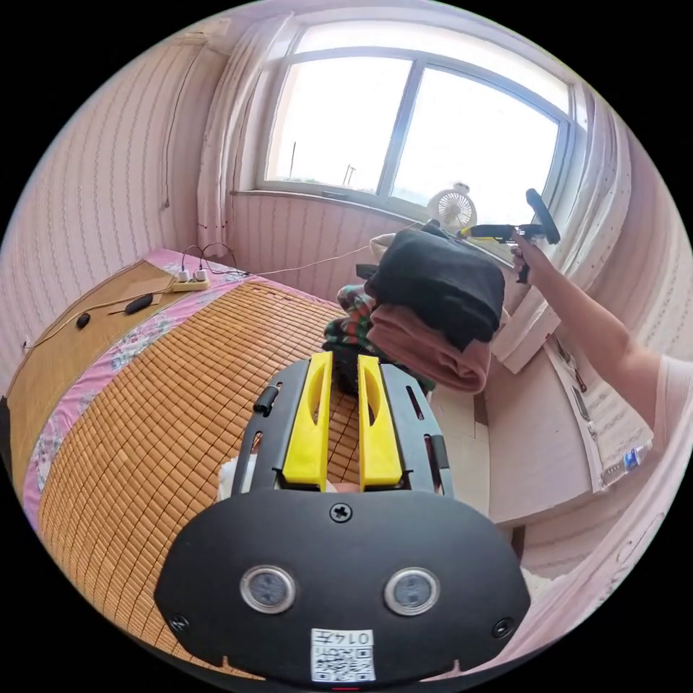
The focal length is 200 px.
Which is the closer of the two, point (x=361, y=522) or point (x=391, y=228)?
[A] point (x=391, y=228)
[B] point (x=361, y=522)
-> [B] point (x=361, y=522)
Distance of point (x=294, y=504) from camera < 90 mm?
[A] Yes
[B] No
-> [A] Yes
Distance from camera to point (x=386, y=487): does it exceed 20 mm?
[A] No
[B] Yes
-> [B] Yes
